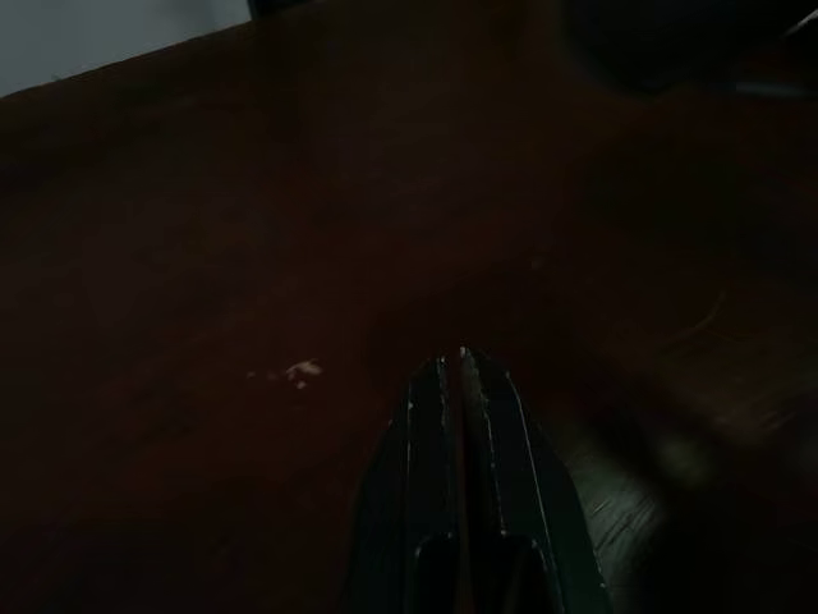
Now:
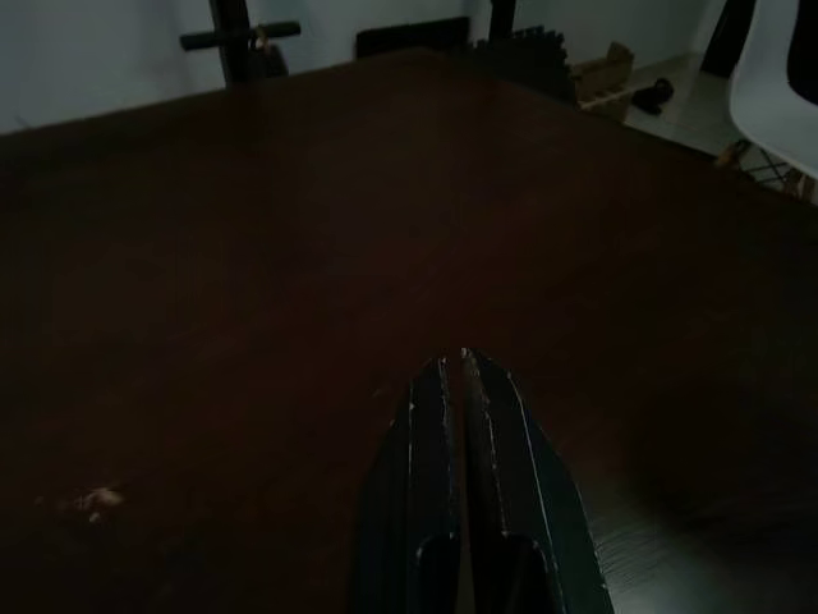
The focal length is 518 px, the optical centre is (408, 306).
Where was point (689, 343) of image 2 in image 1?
out of view
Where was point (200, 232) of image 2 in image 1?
[310, 137]
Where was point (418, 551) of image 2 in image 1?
on the gripper
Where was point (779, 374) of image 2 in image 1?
out of view
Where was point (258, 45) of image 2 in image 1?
out of view
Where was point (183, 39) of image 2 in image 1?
out of view
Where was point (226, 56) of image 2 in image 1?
out of view
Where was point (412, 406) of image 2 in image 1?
on the gripper
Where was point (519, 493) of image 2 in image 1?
on the gripper
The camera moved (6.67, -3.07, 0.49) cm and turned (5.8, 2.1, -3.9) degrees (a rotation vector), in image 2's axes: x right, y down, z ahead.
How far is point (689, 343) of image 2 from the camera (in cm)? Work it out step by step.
In image 1: out of view, so can't triangulate
Estimated depth ≈ 27.1 cm
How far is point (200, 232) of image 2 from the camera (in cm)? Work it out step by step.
In image 1: (310, 137)
Lens distortion: small
Corrected for the turn = (310, 137) rotated by (-5.8, -2.1, 3.9) degrees = (303, 186)
Disparity in x = 303 - 200 = 103 px
Pixels from centre = 303 - 408 = -105 px
Depth = (focal length · move right - pixels from centre · move ahead) / disparity = (518 · 6.67 - (-105) · 0.49) / 103 = (3455.06 - (-51.45)) / 103 = 3506.51 / 103 = 34.0 cm
